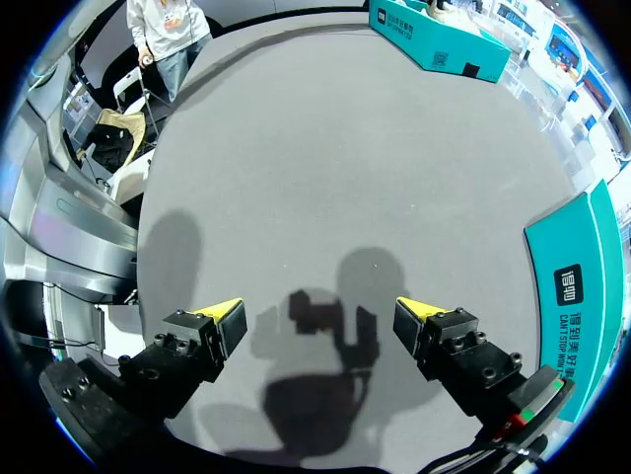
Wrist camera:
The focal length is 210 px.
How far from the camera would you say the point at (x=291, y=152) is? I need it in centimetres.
roughly 27.5 centimeters
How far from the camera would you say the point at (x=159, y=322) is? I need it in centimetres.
roughly 20.8 centimeters
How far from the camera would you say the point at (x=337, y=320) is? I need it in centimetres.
roughly 20.4 centimeters
